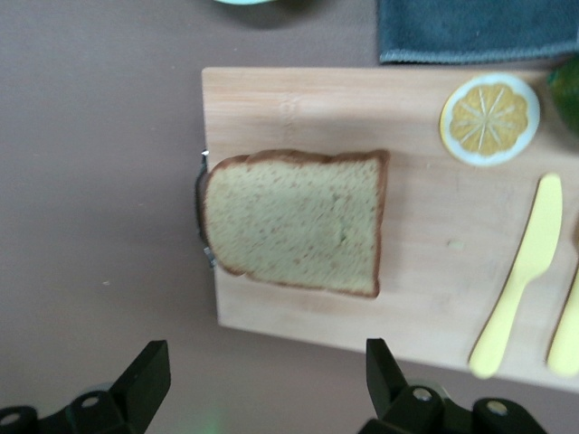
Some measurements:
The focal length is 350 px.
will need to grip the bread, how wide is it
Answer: 14.2 cm.
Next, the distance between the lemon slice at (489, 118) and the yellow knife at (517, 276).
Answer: 11.8 cm.
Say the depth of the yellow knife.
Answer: 25.7 cm.
